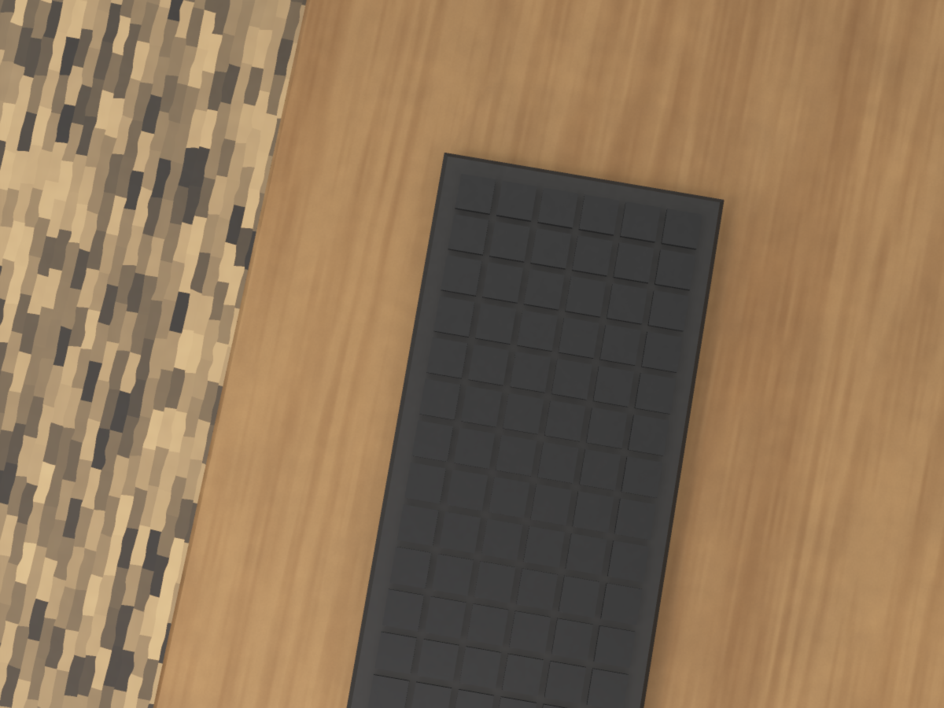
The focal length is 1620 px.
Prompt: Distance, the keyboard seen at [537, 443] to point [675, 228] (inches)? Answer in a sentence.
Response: My estimate is 4.6 inches.

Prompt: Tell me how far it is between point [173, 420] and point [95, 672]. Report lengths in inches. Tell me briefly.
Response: Around 10.4 inches.

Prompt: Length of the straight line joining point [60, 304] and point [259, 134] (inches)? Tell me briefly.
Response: Straight line: 10.6 inches.

